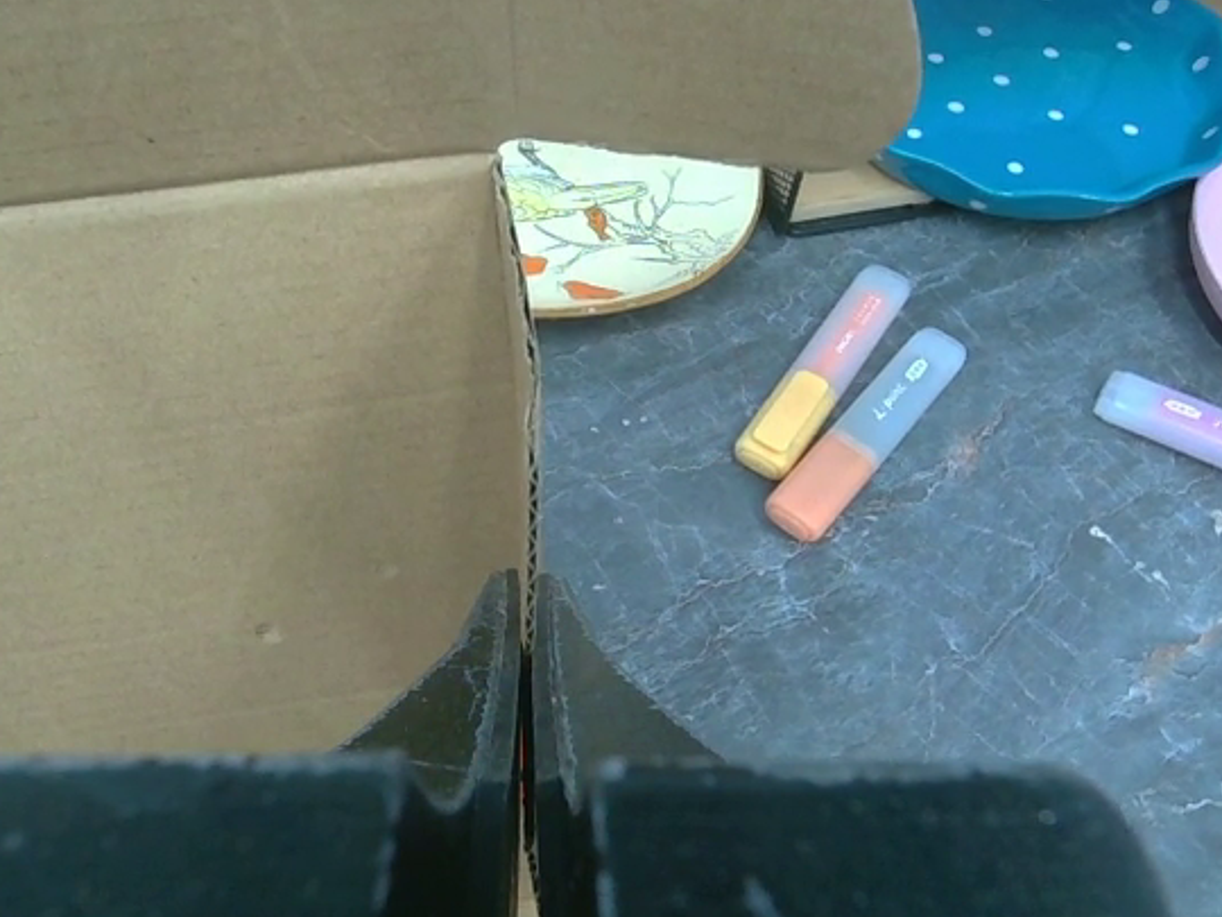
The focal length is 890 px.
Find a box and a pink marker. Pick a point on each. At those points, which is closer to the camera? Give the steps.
Box: pixel (179, 363), depth ≈ 13.9 cm
Pink marker: pixel (1137, 404), depth ≈ 34.6 cm
Depths: 13.9 < 34.6
Closer to the camera: box
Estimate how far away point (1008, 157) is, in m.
0.397
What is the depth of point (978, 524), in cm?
33.6
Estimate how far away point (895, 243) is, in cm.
40.7
